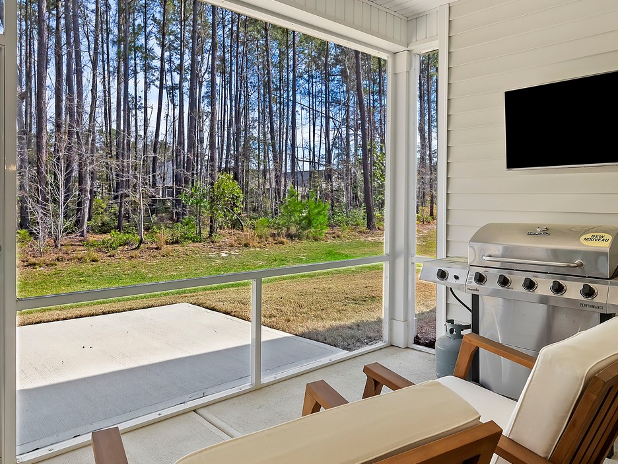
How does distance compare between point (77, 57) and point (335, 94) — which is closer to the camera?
point (77, 57)

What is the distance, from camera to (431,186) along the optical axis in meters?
4.33

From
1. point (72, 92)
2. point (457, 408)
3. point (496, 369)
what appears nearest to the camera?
point (457, 408)

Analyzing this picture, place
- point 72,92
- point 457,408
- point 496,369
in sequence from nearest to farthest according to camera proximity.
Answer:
point 457,408 → point 72,92 → point 496,369

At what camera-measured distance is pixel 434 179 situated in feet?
14.1

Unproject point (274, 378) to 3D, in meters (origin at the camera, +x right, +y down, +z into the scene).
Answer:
(-0.27, 1.08, 3.57)

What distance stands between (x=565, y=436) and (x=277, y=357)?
2457mm

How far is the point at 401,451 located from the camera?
0.92 m

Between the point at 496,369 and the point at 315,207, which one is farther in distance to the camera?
the point at 315,207

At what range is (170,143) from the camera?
295 centimetres

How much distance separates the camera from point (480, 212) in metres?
3.89

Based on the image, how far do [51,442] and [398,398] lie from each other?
2299mm

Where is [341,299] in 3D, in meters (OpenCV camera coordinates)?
(0.26, 0.57, 4.18)

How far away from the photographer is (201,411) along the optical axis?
302 cm

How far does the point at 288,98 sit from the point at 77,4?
1.65 m

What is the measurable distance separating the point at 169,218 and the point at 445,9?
286cm

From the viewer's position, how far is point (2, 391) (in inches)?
90.9

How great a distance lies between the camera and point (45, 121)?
8.00 feet

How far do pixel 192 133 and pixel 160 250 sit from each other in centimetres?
80

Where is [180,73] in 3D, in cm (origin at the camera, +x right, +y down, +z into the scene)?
(-84, -103, 299)

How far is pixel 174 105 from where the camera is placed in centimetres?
297

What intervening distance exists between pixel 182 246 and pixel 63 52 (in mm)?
1317

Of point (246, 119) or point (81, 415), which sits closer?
point (81, 415)
